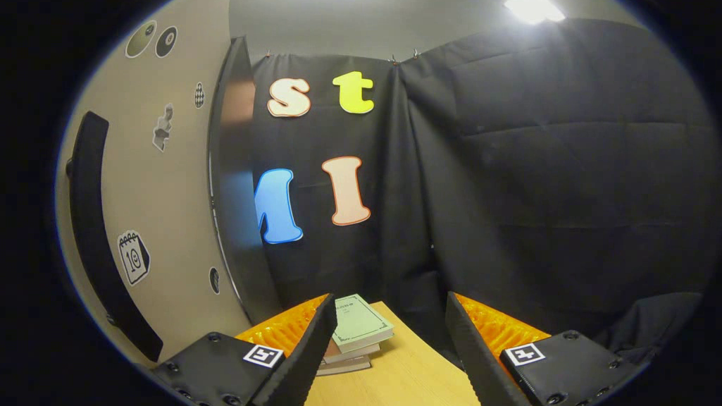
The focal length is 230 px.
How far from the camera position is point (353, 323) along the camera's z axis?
11.6cm

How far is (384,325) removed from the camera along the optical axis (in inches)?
4.20

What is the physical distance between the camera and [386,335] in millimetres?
104

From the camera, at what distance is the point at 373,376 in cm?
9.1

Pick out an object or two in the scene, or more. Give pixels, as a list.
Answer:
- door (171, 228)
- long dark handle (97, 228)
- wooden table (396, 397)
